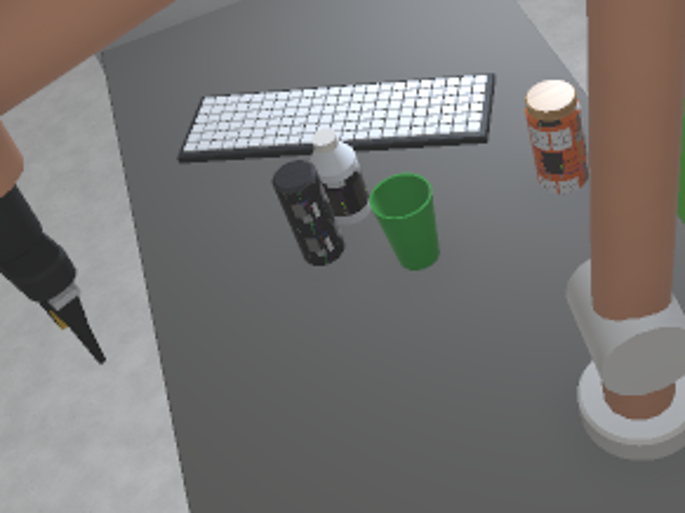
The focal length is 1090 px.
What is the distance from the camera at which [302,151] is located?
1.469 m

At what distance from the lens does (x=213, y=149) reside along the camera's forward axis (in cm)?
151.1

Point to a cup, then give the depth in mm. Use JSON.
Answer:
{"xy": [415, 229], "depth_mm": 1224}

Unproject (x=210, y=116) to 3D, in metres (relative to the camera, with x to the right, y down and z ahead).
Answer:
(-0.186, -0.199, 1.560)

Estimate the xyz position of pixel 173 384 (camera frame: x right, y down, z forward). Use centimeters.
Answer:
(-19.1, 14.5, 126.7)

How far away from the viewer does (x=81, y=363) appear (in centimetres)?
237.2

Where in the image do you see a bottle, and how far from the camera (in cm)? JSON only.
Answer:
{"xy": [340, 177], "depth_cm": 130.8}

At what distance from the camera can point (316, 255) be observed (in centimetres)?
131.1

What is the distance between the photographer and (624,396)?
3.319ft

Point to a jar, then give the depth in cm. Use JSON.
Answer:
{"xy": [556, 137], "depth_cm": 123.2}

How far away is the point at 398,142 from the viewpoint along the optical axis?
56.12 inches

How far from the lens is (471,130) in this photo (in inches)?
55.05

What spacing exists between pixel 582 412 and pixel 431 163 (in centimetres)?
45.2

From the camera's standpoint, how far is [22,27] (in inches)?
25.40

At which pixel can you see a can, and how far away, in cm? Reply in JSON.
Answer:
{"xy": [309, 212], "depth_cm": 126.1}

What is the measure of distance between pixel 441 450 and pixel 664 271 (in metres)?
0.331
